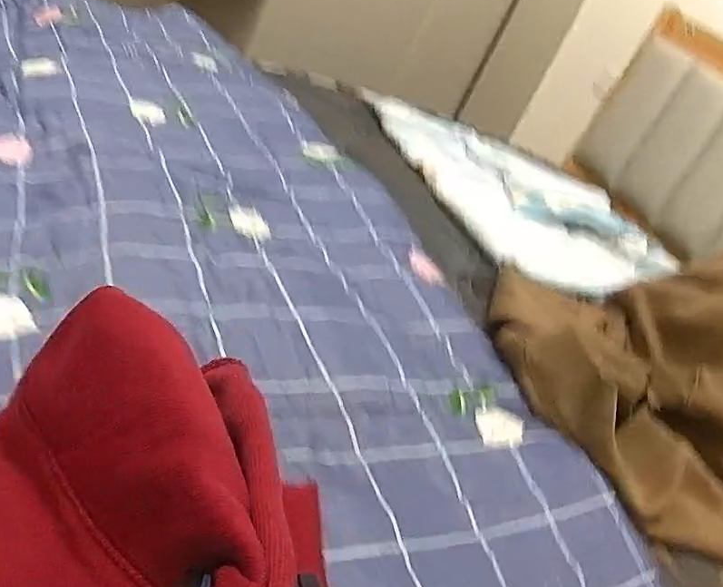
Need to know if point (622, 57) is further from the camera than point (335, 239).
Answer: yes
Need to know if point (373, 53) is further from the camera than point (721, 496).
Answer: yes
Need to know if point (471, 573) is further from the camera than point (110, 134).
Answer: no
how far apart point (335, 239) and point (471, 573)
Answer: 14.1 inches
How far does point (537, 505) lie from the point of view of this shot?
Answer: 17.5 inches
Length of the straight line joining point (537, 505) and point (721, 496)?
Answer: 12.0 inches
